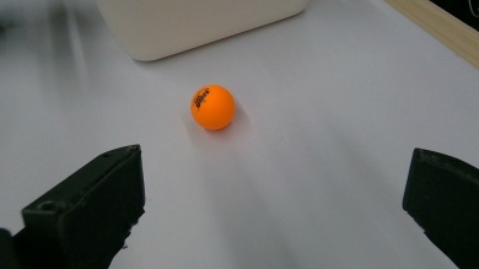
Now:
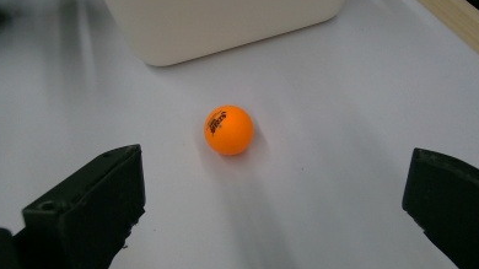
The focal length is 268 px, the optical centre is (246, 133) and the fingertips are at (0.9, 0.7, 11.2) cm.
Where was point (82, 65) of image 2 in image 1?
[75, 66]
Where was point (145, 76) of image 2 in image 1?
[134, 71]
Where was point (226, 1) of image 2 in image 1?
out of view
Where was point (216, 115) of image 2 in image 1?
[200, 92]
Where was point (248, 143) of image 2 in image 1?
[231, 118]
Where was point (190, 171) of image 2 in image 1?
[180, 147]
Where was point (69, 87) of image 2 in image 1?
[63, 87]
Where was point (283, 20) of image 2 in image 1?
[256, 14]
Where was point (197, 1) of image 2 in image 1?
out of view
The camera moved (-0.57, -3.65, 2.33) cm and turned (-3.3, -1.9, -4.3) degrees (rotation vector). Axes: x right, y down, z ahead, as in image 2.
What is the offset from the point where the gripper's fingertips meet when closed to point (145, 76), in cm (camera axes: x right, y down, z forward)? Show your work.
In image 1: (134, 71)
Lens distortion: small
With the camera's turn undone = (134, 71) rotated by (3.3, 1.9, 4.3) degrees = (148, 47)
Parallax in y = 47 - 76 = -29 px
Pixels from centre = 47 - 133 = -86 px
Depth = (focal length × move down - pixels from centre × move ahead) / parallax = (268 × (-3.65) - (-86) × 2.33) / (-29) = (-978.2 - (-200.38)) / (-29) = -777.82 / (-29) = 26.8 cm
Right of the camera = (x - centre x) × depth / focal length = (145 - 246) × 26.8 / 268 = -10.1 cm
Down from the camera = (y - centre y) × depth / focal length = (76 - 133) × 26.8 / 268 = -5.7 cm
Offset = (right, down, depth) - fingertips = (-10.1, -5.7, 26.8) - (0.9, 0.7, 11.2) = (-11.0, -6.4, 15.6) cm
Would closing now pinch that exact spot? no
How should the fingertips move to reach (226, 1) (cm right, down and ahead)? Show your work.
In image 1: out of view, so can't triangulate
Estimated depth ≈ 23.2 cm
Right of the camera = (x - centre x) × depth / focal length = (226 - 246) × 23.2 / 268 = -1.7 cm
Down from the camera = (y - centre y) × depth / focal length = (1 - 133) × 23.2 / 268 = -11.4 cm
Offset = (right, down, depth) - fingertips = (-1.7, -11.4, 23.2) - (0.9, 0.7, 11.2) = (-2.6, -12.1, 12.0) cm
Would closing now pinch that exact spot? no
